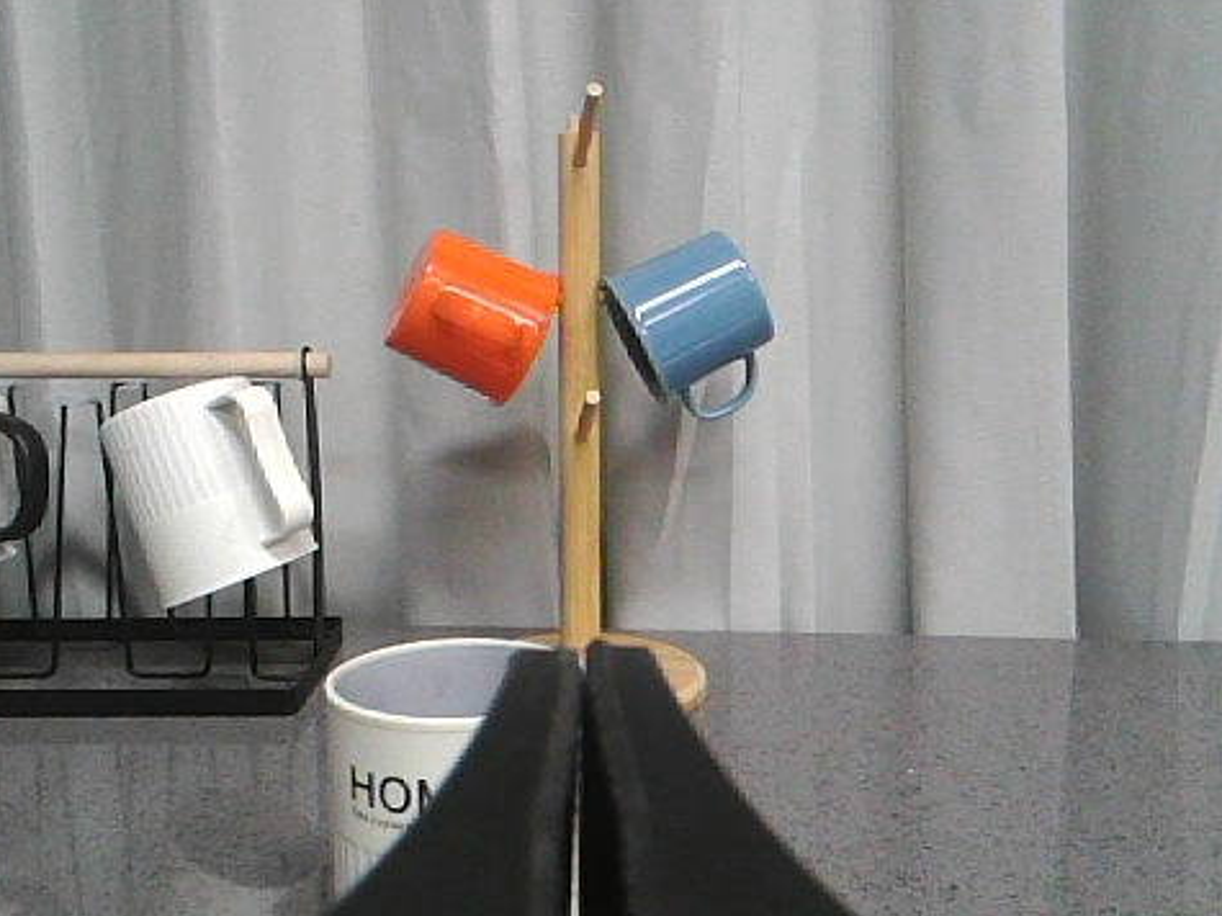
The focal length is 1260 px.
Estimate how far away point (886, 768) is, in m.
0.573
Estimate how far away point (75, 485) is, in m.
0.736
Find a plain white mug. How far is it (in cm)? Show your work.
Location: (207, 477)
Endpoints: (174, 392), (244, 577)
Size in pixels = √((244 - 174)² + (577 - 392)²) = 198 px
Physical size ≈ 9.8 cm
Distance from the camera = focal length · physical size / size in pixels = 1260 · 9.8 / 198 = 62.4 cm
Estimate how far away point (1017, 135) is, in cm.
72.2
